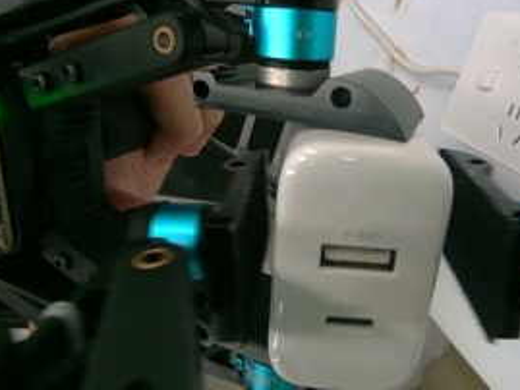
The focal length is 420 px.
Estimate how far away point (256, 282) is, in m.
0.089
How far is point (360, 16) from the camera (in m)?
0.496
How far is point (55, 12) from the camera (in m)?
0.078
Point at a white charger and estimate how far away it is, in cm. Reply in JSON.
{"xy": [364, 186], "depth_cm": 5.3}
